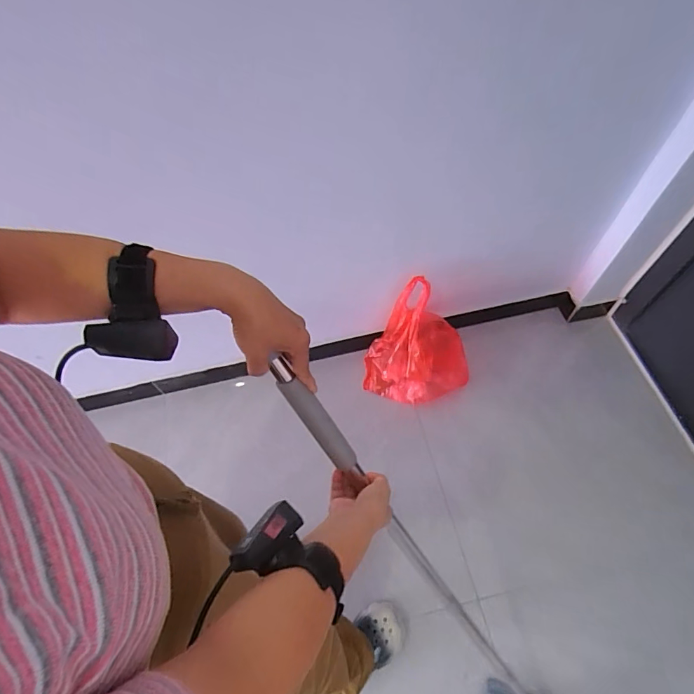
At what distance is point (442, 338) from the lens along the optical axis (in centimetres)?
128.0

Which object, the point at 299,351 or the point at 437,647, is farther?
the point at 437,647

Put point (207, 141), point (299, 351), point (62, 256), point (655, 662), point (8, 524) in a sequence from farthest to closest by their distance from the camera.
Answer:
1. point (655, 662)
2. point (207, 141)
3. point (299, 351)
4. point (62, 256)
5. point (8, 524)

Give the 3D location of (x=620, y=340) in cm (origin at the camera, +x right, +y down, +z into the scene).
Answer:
(86.7, -2.1, 137.4)

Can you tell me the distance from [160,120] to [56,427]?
776 millimetres

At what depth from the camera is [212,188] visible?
3.299 feet

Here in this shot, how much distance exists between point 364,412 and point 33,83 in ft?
3.67

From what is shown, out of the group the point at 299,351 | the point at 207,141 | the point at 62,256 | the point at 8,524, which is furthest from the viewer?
the point at 207,141

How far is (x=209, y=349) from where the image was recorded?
1.34 meters

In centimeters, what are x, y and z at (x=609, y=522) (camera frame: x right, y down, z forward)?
(79.7, 53.3, 131.7)

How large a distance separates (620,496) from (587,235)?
0.78 m

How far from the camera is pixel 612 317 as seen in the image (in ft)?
4.76

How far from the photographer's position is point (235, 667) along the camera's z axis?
29.5cm

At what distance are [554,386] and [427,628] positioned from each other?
82.3cm

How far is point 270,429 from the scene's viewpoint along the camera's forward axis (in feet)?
4.43

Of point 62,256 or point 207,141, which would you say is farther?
point 207,141

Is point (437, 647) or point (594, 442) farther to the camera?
point (594, 442)

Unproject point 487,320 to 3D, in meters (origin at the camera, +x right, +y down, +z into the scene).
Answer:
(0.483, -0.090, 1.491)

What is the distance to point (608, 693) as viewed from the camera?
1206mm

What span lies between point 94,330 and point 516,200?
3.638ft

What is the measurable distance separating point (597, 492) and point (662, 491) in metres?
0.17

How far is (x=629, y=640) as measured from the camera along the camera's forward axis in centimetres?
123.4

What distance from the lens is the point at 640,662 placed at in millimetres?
1203
